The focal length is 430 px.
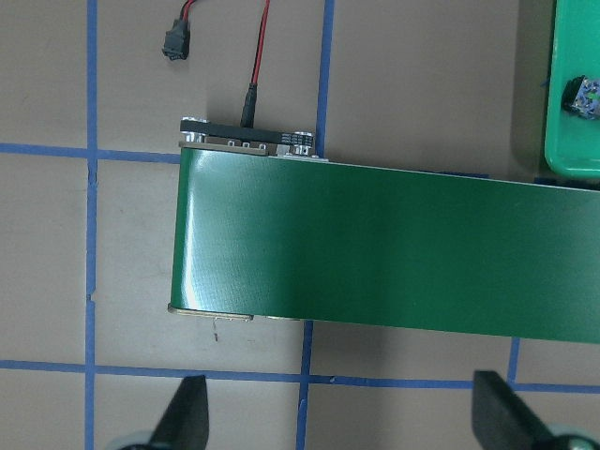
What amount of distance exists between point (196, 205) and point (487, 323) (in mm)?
296

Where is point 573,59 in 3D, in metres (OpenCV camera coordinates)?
(0.287, -0.177, 0.458)

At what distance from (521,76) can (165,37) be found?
371mm

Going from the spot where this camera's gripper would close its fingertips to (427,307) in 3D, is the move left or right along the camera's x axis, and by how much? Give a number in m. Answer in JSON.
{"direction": "right", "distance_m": 0.106}

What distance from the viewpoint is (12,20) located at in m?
0.437

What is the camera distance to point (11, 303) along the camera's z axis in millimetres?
473

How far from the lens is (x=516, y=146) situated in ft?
1.546

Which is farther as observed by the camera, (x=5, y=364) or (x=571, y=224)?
(x=5, y=364)

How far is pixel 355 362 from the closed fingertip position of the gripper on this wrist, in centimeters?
35.2

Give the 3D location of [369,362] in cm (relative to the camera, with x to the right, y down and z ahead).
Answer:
(7.7, 15.5, 49.6)

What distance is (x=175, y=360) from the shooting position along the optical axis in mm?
488

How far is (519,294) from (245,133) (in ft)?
0.988

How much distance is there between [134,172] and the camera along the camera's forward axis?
46.0cm

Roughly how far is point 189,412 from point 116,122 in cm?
40.1

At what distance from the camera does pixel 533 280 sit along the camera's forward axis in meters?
0.413

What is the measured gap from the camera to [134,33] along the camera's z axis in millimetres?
443

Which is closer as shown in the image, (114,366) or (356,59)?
(356,59)

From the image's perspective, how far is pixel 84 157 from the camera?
456mm

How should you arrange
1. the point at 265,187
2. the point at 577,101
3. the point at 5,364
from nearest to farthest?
1. the point at 265,187
2. the point at 577,101
3. the point at 5,364

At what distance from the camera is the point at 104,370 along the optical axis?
486mm

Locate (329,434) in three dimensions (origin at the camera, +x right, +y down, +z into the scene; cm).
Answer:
(3.1, 24.2, 50.6)

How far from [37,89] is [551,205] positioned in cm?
52.1

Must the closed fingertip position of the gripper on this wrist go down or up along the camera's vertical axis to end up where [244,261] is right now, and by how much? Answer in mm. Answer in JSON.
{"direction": "up", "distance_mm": 26}

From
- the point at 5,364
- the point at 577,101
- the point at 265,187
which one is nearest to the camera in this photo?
the point at 265,187

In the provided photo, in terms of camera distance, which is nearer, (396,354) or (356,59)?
(356,59)

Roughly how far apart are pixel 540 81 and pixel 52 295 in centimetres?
57.5

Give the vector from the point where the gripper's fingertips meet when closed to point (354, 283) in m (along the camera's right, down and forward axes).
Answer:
(0.036, -0.004, 0.246)
